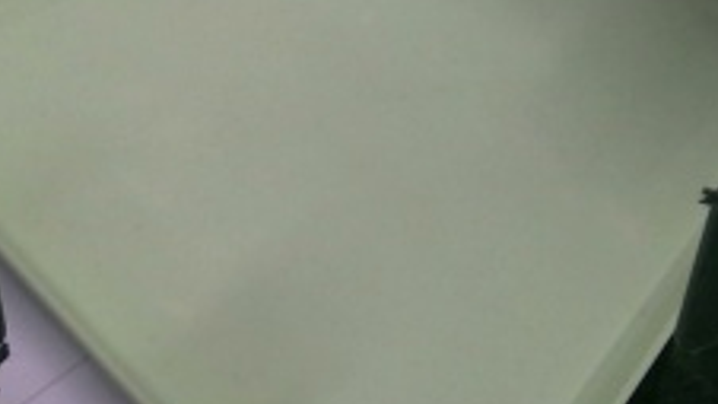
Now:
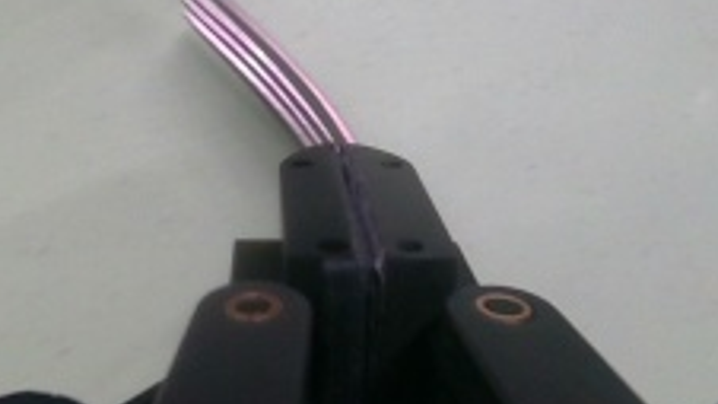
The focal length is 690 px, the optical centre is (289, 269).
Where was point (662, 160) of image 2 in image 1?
[346, 40]
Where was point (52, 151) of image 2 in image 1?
[33, 37]
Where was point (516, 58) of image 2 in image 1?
[264, 3]
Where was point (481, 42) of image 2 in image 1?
out of view
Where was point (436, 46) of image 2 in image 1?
out of view
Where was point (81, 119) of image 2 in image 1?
[47, 26]
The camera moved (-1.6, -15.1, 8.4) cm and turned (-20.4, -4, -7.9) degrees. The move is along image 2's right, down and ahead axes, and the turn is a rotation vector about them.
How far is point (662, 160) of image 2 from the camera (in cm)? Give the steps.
Match in image 1: (346, 40)
Lens distortion: small
Corrected for the turn = (346, 40) rotated by (20.4, 4, 7.9) degrees = (471, -272)
Parallax in y = -272 - 160 = -432 px
Pixels from centre = -272 - 269 = -541 px
Depth = (focal length * move down - pixels from centre * move ahead) / parallax = (690 * (-15.1) - (-541) * 8.4) / (-432) = (-10419 - (-4544.4)) / (-432) = -5874.6 / (-432) = 13.6 cm
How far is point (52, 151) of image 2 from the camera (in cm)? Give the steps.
Match in image 1: (33, 37)
Lens distortion: small
Corrected for the turn = (33, 37) rotated by (20.4, 4, 7.9) degrees = (96, -318)
Parallax in y = -318 - 151 = -469 px
Pixels from centre = -318 - 269 = -587 px
Depth = (focal length * move down - pixels from centre * move ahead) / parallax = (690 * (-15.1) - (-587) * 8.4) / (-469) = (-10419 - (-4930.8)) / (-469) = -5488.2 / (-469) = 11.7 cm
